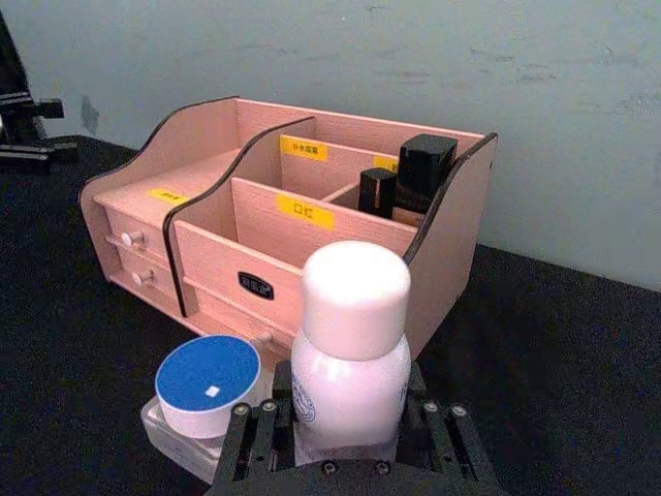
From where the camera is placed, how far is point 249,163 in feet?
1.088

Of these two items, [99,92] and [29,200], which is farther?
[99,92]

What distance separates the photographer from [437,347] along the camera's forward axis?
303 mm

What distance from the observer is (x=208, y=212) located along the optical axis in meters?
0.309

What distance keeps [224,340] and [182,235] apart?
9.3 centimetres

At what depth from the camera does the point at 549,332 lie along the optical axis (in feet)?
1.031

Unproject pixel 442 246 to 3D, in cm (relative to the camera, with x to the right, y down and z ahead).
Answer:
(7.5, -0.1, 26.5)

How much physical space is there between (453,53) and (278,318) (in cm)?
30.3

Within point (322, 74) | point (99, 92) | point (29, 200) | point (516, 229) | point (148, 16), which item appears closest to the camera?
point (516, 229)

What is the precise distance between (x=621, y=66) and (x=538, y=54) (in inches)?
2.46

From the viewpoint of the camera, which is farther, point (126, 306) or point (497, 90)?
point (497, 90)

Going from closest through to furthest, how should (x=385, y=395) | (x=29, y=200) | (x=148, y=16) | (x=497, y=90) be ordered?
(x=385, y=395) → (x=497, y=90) → (x=29, y=200) → (x=148, y=16)

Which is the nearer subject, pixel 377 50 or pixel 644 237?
pixel 644 237

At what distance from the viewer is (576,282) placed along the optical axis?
0.368 meters

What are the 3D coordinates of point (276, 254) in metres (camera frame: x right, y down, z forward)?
(-0.040, 0.005, 0.323)

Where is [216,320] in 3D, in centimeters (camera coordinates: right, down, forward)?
(-8.8, 5.8, 32.3)

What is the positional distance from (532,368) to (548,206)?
0.183 meters

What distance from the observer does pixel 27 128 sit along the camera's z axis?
922 mm

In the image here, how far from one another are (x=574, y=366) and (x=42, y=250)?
0.506 metres

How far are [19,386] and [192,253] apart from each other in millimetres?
146

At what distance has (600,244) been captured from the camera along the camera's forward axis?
38.4 centimetres

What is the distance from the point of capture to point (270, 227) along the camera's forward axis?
31.4cm

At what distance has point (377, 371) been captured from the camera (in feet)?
0.405
